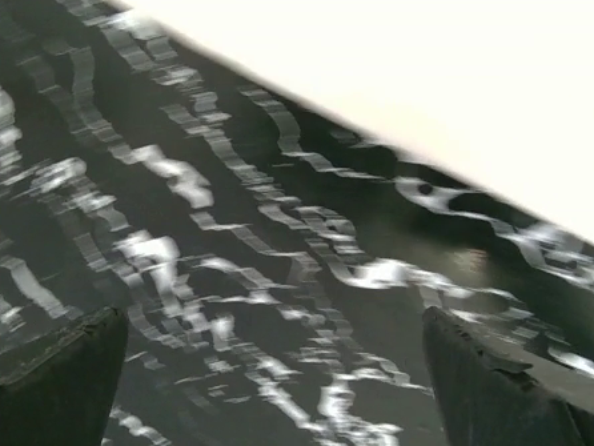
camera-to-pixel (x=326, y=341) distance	11.0 in
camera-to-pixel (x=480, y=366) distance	4.3 in
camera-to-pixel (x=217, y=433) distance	12.7 in
